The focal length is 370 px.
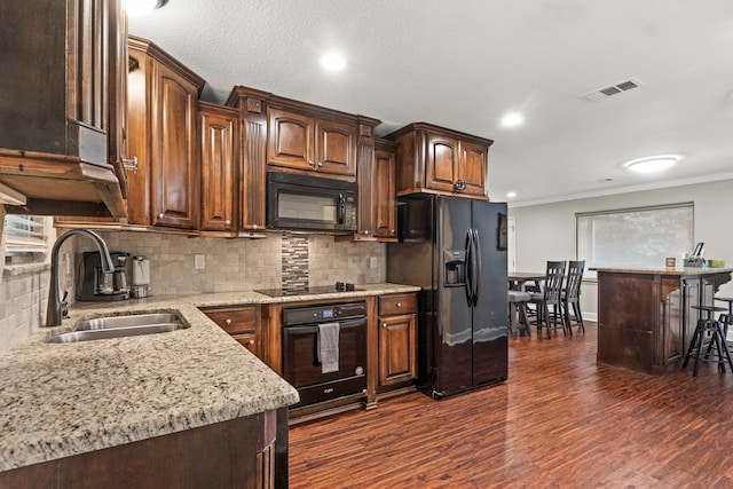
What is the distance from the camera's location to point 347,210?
298cm

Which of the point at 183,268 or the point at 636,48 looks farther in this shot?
the point at 183,268

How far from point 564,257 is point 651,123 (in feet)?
13.8

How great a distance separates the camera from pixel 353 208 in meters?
3.02

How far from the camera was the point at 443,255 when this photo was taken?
10.0 feet

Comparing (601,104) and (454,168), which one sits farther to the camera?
(454,168)

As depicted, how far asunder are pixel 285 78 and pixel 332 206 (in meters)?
0.97

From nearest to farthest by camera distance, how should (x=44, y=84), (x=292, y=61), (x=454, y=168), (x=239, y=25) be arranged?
(x=44, y=84) < (x=239, y=25) < (x=292, y=61) < (x=454, y=168)

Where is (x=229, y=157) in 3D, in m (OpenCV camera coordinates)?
(-0.95, -0.60, 2.60)

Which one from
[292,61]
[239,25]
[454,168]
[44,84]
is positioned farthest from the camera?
[454,168]

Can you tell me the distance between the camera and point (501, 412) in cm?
280

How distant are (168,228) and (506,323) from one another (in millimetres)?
2863

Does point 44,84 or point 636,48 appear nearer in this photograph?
point 44,84

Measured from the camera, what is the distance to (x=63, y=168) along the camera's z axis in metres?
0.58

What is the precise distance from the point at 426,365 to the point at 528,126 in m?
2.24

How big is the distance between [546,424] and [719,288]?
14.2 ft

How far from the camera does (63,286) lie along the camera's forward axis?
196 cm

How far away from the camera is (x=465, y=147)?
351 centimetres

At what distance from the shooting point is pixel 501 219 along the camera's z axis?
337 cm

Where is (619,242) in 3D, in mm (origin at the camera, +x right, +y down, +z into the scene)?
(4213, -38, 6254)

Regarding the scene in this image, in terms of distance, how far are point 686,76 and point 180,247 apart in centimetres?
355

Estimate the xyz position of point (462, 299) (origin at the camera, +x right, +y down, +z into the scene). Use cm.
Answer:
(80, 46, 313)

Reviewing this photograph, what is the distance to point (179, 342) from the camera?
129cm
